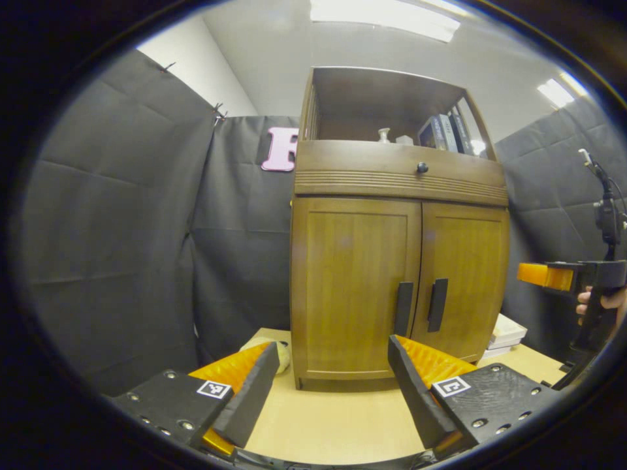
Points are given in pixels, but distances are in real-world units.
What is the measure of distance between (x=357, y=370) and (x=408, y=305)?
0.19 metres

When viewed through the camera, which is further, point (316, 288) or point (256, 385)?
point (316, 288)

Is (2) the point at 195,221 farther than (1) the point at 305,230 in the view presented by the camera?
Yes

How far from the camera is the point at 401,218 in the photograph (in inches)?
13.11

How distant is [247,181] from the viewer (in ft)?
3.06

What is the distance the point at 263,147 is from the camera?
0.94 meters

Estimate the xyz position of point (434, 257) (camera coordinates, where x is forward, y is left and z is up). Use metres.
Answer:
(0.322, -0.212, -0.045)

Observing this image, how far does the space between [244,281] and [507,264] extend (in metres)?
0.95

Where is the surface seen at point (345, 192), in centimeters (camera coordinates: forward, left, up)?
(33.9, -5.3, 8.1)

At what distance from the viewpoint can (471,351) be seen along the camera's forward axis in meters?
0.29

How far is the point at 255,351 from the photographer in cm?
11.7

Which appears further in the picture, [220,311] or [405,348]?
[220,311]

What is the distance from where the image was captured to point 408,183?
33.1cm

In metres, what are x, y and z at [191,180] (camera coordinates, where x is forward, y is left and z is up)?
(0.928, 0.640, 0.321)

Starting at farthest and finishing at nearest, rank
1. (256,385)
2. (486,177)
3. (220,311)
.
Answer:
(220,311) > (486,177) > (256,385)

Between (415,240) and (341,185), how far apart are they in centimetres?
16.7

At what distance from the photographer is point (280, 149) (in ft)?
3.09

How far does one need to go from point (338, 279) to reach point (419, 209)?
197 mm

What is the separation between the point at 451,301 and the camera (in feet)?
1.04

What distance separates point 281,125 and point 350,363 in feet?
3.77

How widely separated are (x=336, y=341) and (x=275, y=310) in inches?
24.09

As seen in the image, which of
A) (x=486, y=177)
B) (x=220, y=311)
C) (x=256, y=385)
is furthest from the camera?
(x=220, y=311)

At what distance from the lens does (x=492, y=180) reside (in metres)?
0.29
